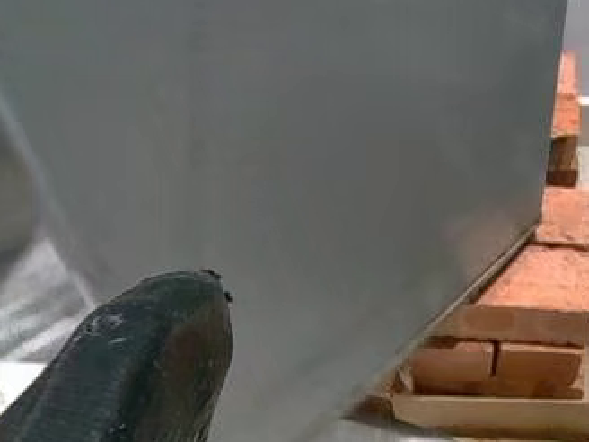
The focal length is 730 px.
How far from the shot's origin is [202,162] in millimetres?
386

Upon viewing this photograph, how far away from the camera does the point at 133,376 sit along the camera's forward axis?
2.72 inches

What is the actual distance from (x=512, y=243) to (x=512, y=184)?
0.088 meters

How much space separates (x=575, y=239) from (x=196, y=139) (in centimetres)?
52.8

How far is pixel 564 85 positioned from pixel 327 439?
53.9 cm

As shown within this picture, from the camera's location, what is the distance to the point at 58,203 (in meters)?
0.331

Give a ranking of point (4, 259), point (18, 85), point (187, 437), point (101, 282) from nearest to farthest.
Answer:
1. point (187, 437)
2. point (18, 85)
3. point (101, 282)
4. point (4, 259)

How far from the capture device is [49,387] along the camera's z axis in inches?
2.69

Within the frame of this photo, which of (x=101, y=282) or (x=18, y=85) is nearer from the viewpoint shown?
(x=18, y=85)

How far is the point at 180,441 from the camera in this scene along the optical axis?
79mm

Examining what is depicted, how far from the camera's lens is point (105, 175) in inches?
13.54

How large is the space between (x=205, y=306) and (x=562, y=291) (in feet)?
2.300

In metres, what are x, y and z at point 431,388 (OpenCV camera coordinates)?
(0.160, 0.197, 0.838)

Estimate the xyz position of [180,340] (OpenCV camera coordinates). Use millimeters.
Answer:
(-12, 13, 79)

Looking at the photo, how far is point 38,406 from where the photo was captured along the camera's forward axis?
0.217 feet

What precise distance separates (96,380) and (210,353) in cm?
2.5

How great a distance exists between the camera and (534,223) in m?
0.793

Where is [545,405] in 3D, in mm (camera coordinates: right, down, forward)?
(277, 204, 779)

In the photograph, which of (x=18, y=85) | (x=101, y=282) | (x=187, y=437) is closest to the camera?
(x=187, y=437)

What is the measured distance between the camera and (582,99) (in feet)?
3.632

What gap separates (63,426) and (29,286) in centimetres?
116.5

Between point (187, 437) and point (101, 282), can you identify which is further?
point (101, 282)

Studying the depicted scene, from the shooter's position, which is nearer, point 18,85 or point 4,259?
point 18,85
